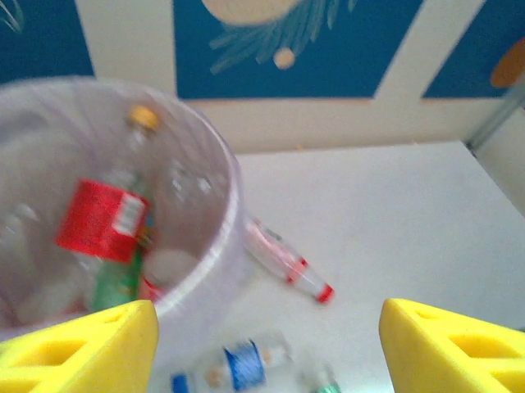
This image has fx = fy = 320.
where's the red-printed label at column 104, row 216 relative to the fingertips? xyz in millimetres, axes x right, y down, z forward (-146, -16, 199)
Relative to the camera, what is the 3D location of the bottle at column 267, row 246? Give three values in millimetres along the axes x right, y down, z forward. (7, 81, 524)
